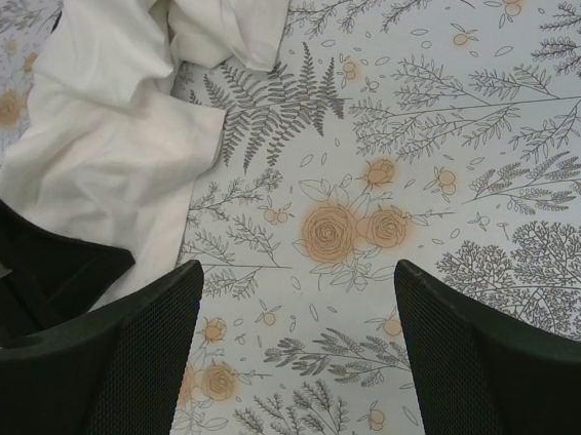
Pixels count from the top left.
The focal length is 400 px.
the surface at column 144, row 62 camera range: 30.2 centimetres
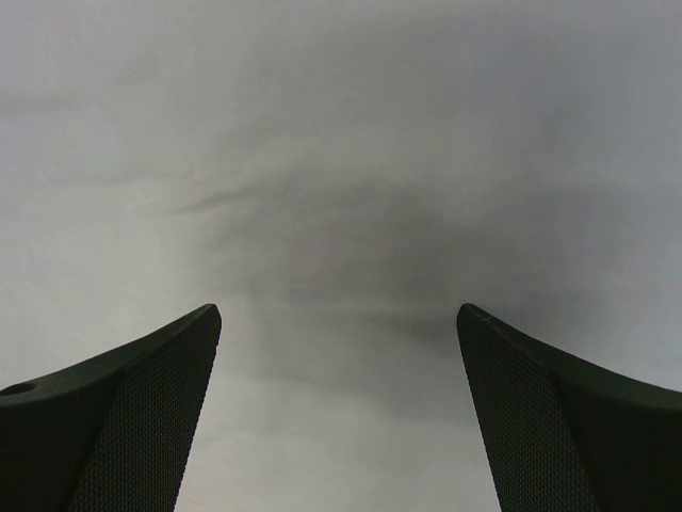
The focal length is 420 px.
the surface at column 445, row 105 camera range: 12.5 centimetres
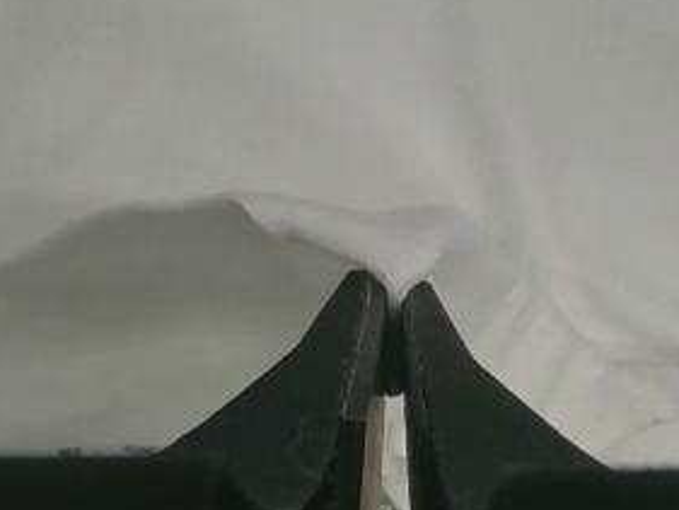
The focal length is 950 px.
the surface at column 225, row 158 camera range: 27.4 centimetres
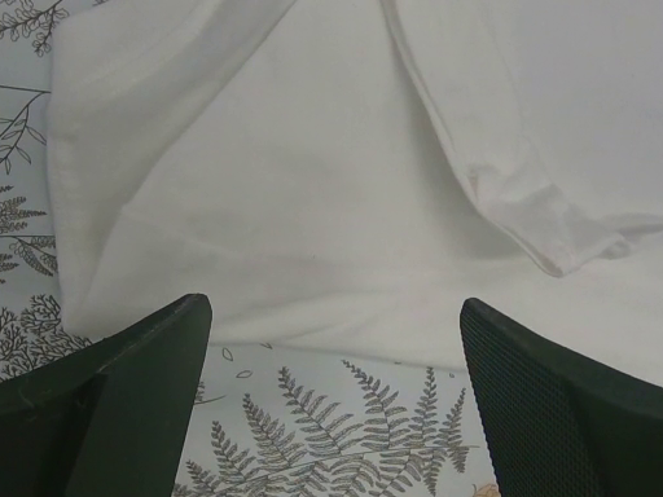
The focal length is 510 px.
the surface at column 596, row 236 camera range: 25.9 centimetres
